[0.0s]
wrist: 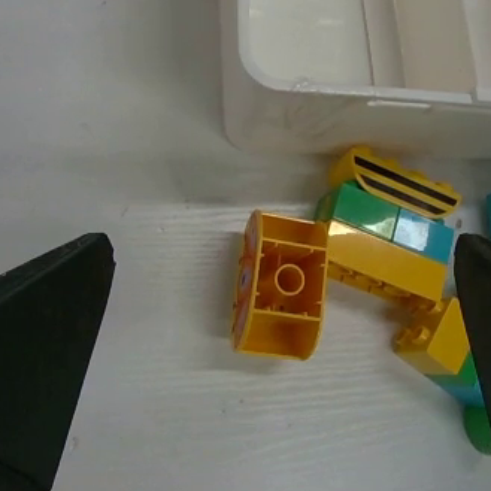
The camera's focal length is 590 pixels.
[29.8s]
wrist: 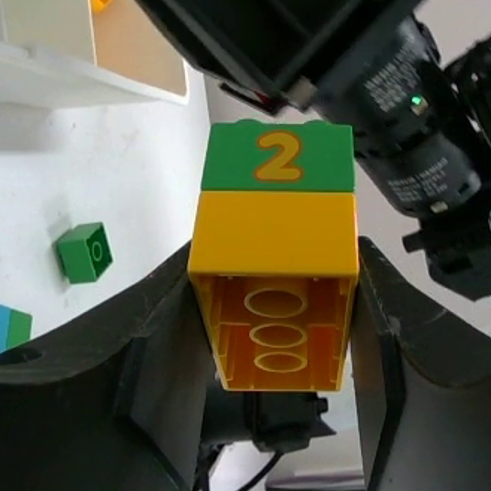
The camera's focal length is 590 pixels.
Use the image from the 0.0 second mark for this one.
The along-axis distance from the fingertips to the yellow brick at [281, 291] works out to 3.6 cm.
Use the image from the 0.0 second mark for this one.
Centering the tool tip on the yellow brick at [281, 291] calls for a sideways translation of 0.8 cm to the left.
